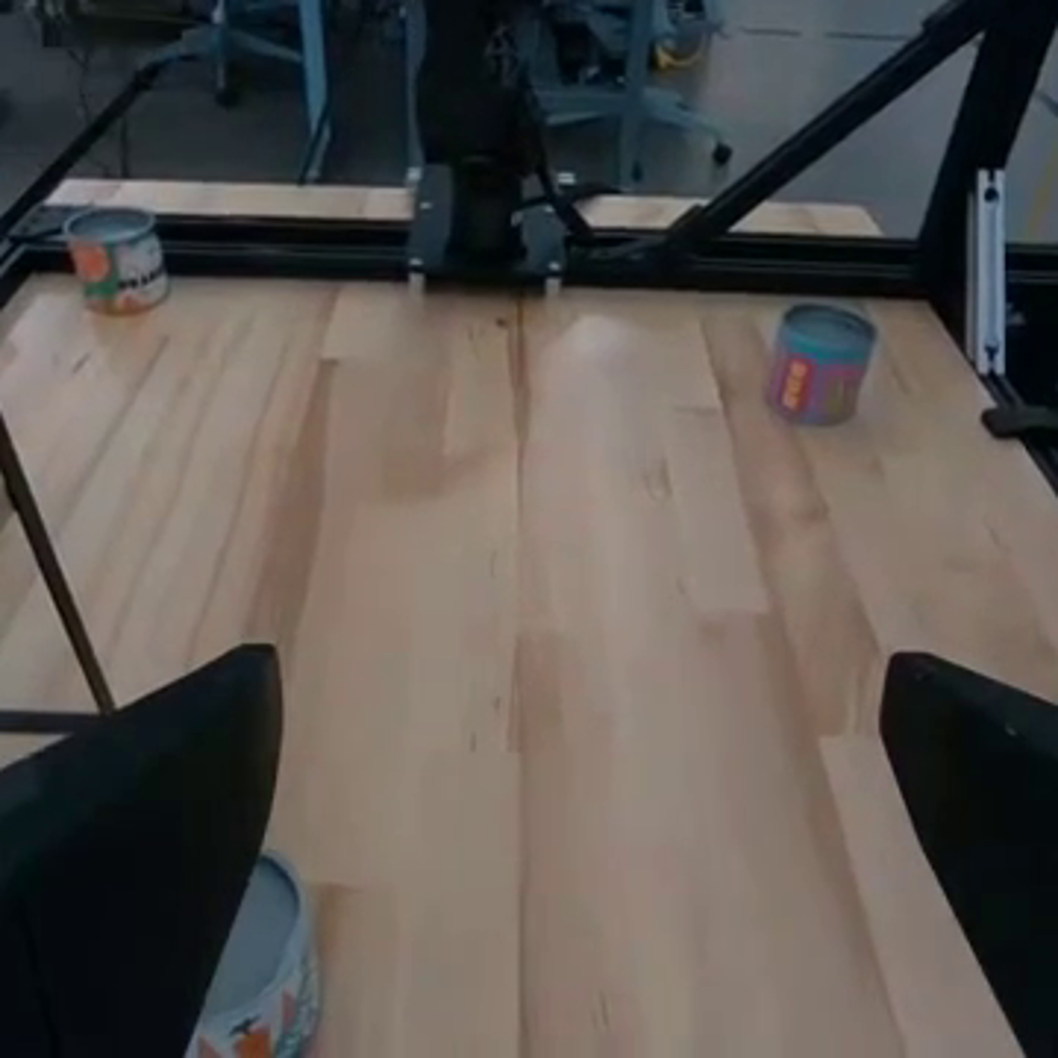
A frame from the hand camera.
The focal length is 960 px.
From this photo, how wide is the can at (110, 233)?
approx. 6.0 cm
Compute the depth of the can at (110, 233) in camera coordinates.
approx. 68.9 cm
